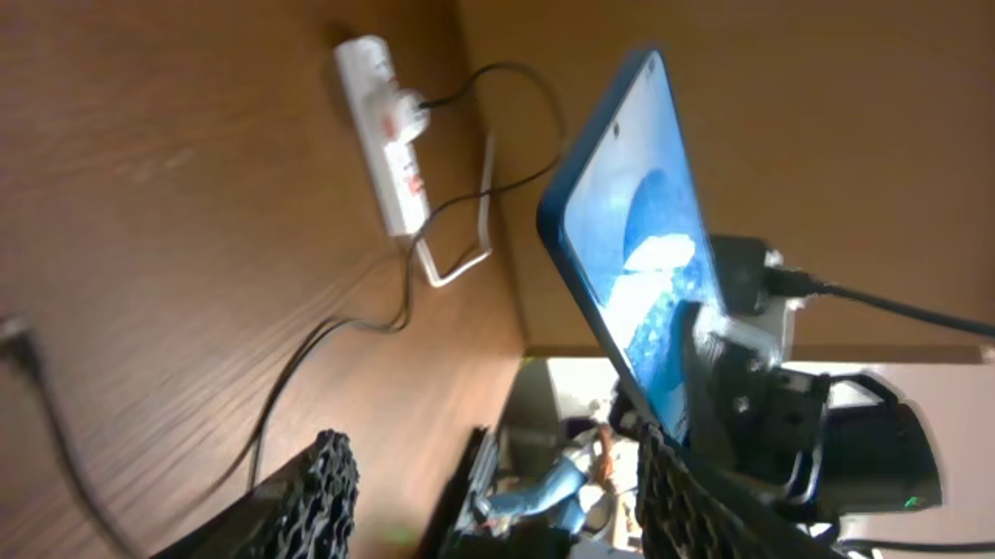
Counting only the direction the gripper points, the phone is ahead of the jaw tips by 0.069 m.
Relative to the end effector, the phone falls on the right.
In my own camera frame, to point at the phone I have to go up.
